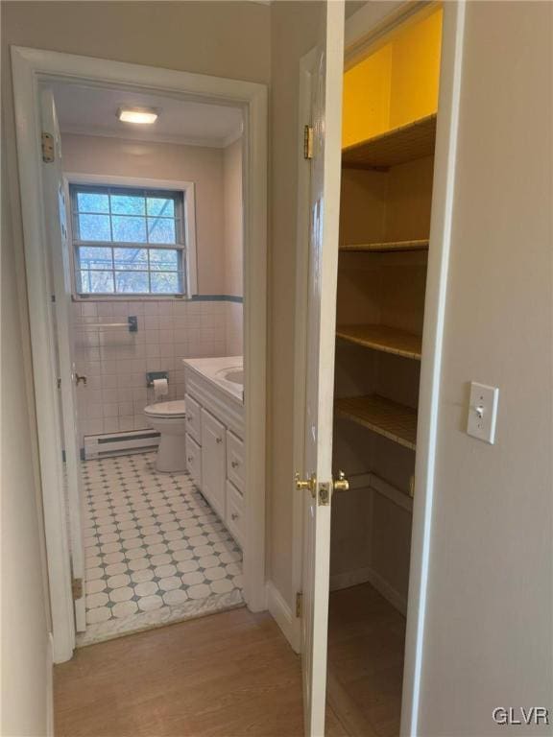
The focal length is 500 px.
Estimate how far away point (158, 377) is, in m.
4.289
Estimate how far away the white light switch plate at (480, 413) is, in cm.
104.7
